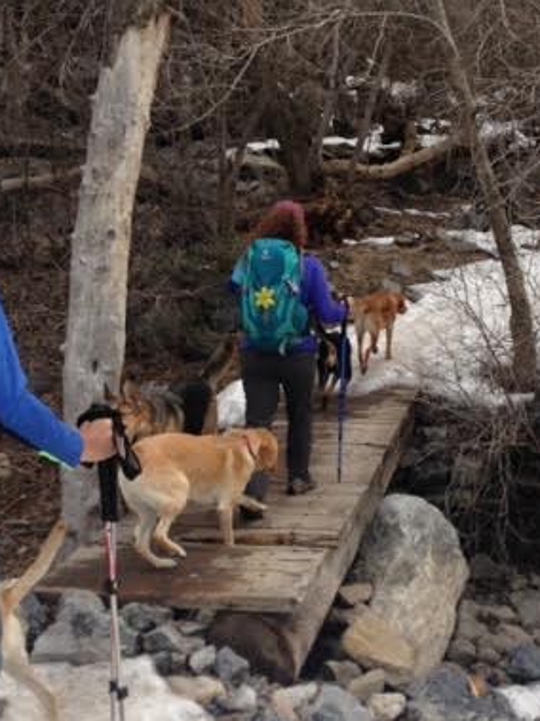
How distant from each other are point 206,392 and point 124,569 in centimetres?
279

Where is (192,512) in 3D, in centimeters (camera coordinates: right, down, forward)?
(-57, 112, 746)

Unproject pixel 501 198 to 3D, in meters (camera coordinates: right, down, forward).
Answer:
(2.16, -1.50, 9.65)

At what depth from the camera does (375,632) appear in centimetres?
650

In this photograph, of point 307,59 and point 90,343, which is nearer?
point 90,343

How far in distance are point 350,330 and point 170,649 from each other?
8.21m

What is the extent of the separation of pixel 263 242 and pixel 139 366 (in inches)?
291

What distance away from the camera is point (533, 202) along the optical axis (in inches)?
371

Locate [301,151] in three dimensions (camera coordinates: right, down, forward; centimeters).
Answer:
(51, -343, 1703)

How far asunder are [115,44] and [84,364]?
7.59 feet

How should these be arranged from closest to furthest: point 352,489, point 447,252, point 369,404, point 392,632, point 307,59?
1. point 392,632
2. point 352,489
3. point 369,404
4. point 307,59
5. point 447,252

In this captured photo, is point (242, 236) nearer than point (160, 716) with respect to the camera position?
No

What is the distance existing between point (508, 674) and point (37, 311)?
982cm

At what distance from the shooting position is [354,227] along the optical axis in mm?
17746

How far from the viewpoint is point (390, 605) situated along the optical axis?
7.33m

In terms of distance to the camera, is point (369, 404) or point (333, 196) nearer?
point (369, 404)

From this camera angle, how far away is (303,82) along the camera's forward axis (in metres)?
15.0

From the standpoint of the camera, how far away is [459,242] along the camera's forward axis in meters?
17.3

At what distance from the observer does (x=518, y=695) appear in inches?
256

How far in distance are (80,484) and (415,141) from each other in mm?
13198

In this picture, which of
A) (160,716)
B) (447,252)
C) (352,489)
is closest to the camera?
(160,716)

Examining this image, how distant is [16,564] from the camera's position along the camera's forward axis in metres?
9.60

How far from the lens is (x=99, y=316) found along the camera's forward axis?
7.57 metres
